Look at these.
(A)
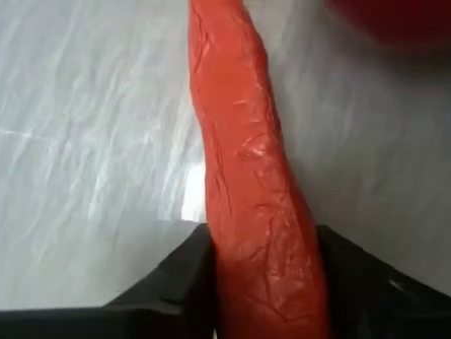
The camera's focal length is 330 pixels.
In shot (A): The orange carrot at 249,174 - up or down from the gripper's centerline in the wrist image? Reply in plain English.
In the camera picture, the jaws need to travel toward the orange carrot at 249,174 by going up.
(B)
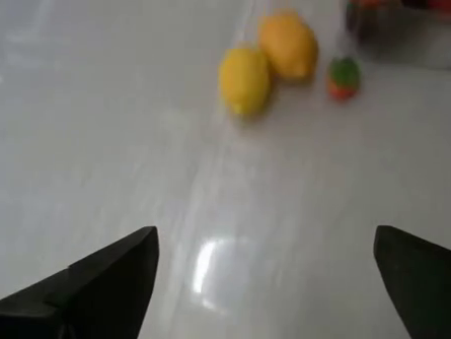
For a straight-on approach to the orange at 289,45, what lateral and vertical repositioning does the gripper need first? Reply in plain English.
To aim the arm at the orange at 289,45, jog it 1.4 inches to the right and 2.9 inches up.
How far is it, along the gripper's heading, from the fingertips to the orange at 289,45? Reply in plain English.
Measured along the approach axis, the fingertips are short of the orange at 289,45 by 8.6 inches.
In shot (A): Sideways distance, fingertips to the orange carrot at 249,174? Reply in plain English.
The off-center distance of the orange carrot at 249,174 from the gripper centerline is 0.3 inches to the left.
